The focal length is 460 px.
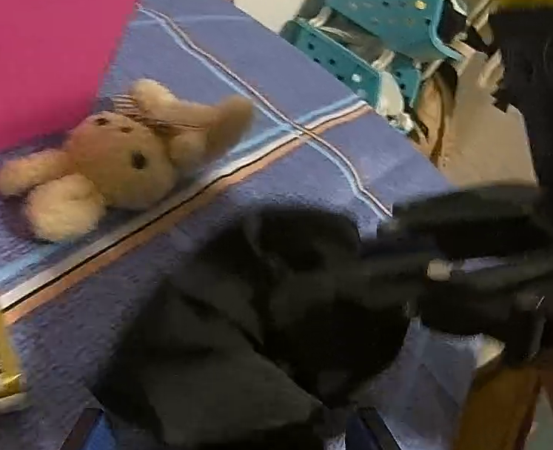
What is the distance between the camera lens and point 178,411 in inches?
4.38

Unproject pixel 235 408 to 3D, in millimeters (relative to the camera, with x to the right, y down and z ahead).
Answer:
(-10, 48, 113)

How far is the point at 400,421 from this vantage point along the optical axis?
0.672 ft

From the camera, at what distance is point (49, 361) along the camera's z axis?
140 millimetres

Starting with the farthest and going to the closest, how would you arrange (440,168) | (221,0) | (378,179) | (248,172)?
(440,168) → (221,0) → (378,179) → (248,172)

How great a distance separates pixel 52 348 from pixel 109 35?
0.141m

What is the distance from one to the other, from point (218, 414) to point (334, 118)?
12.63 inches

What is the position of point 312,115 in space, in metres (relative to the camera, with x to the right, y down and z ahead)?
(0.030, -0.091, 0.372)

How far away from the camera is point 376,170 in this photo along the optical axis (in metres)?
0.366

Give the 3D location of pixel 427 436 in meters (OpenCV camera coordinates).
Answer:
(0.080, 0.105, 0.207)

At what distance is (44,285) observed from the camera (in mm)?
159

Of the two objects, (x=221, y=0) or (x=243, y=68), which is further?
(x=221, y=0)

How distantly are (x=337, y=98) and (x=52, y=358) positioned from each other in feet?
1.173

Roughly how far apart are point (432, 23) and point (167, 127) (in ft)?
2.261

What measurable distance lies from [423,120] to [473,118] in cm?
33.6

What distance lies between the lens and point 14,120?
18.0 centimetres

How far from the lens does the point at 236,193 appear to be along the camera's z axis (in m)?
0.253

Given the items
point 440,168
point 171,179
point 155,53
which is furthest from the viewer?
point 440,168

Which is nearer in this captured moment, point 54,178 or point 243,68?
point 54,178

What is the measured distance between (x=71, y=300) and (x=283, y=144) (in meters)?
0.195

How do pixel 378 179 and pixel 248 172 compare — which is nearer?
pixel 248 172

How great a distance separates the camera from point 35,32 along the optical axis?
152mm

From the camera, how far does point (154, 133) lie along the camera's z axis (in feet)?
0.658
